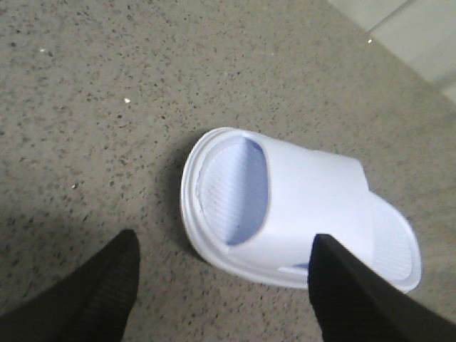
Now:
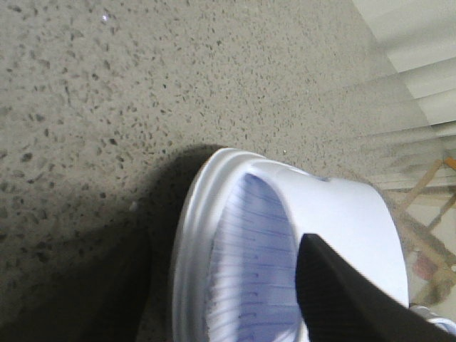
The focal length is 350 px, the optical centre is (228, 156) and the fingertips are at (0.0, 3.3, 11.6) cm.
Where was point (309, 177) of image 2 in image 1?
[295, 146]
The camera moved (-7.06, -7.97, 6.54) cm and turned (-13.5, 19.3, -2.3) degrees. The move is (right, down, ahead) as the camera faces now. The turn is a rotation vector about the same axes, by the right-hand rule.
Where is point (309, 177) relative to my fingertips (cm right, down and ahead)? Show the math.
Match in image 1: (295, 146)
Lens distortion: small
Without the rotation = (295, 146) rotated by (13.5, -19.3, 2.3) degrees = (178, 61)
Disparity in x = 178 - 309 = -131 px
Pixels from centre = 178 - 228 = -50 px
Depth = (focal length * move right - pixels from centre * move ahead) / disparity = (350 * (-7.06) - (-50) * 6.54) / (-131) = (-2471 - (-327)) / (-131) = -2144 / (-131) = 16.4 cm
Right of the camera = (x - centre x) * depth / focal length = (309 - 228) * 16.4 / 350 = 3.8 cm
Down from the camera = (y - centre y) * depth / focal length = (177 - 156) * 16.4 / 350 = 1.0 cm
Offset = (right, down, depth) - fingertips = (3.8, 1.0, 16.4) - (0.0, 3.3, 11.6) = (3.8, -2.3, 4.8) cm
Between the fingers? no
